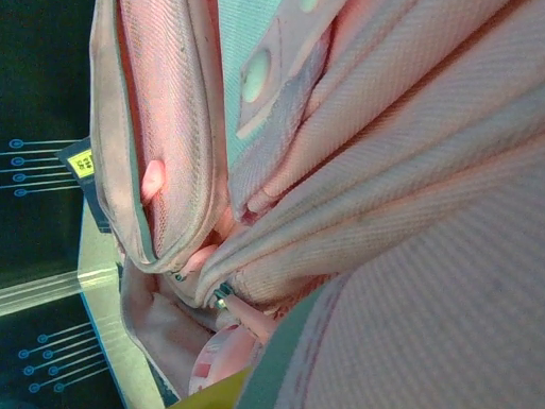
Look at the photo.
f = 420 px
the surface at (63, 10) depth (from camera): 49.4 cm.
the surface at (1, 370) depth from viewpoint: 80.1 cm.
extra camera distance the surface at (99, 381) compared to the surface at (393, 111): 76.7 cm.
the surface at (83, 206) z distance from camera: 78.3 cm.
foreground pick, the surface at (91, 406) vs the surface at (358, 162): The surface at (358, 162).
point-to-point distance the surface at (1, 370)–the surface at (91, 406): 18.4 cm.
